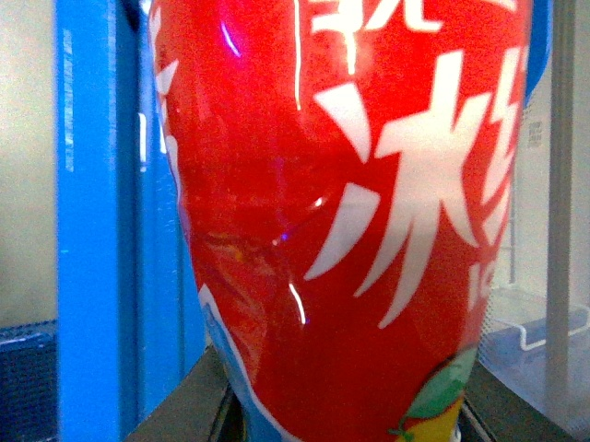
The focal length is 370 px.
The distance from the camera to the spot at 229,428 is 7 centimeters.
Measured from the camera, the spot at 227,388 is 7 centimeters away.
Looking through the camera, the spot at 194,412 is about 6 centimeters away.
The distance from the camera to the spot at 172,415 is 6 centimeters.
